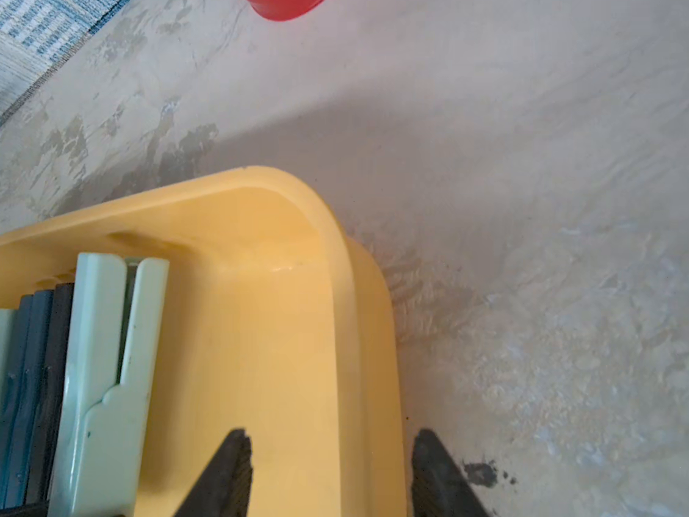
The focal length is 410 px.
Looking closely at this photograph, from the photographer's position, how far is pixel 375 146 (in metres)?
0.211

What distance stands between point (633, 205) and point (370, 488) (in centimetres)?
13.1

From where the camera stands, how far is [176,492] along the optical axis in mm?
238

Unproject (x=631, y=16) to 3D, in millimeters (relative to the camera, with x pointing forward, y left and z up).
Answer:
(163, -115, 91)

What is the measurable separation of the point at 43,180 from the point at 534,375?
0.450 meters

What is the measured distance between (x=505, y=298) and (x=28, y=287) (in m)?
0.332

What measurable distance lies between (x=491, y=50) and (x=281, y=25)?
0.463ft

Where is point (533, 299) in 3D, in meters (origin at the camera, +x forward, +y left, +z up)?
(0.167, -0.074, -0.014)

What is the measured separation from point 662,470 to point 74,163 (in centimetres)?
44.2

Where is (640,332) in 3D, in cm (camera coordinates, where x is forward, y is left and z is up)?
(14.9, -10.3, -2.3)

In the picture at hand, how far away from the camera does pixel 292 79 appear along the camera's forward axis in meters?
0.248

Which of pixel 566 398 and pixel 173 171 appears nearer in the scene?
pixel 566 398

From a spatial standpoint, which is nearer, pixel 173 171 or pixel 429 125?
pixel 429 125

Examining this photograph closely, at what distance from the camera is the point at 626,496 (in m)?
0.145

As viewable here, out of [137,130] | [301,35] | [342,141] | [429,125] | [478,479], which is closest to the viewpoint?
[478,479]

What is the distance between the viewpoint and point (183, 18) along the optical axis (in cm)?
31.5

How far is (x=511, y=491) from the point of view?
0.162 metres

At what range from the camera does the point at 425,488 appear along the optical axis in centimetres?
8.5

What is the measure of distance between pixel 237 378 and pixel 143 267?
0.076m

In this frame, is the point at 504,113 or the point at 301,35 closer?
the point at 504,113

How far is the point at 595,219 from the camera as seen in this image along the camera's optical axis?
16.0 centimetres

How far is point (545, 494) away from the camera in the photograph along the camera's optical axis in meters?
0.157

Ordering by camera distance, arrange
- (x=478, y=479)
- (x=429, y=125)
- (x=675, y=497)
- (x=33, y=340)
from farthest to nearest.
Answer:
(x=33, y=340) > (x=429, y=125) > (x=478, y=479) > (x=675, y=497)
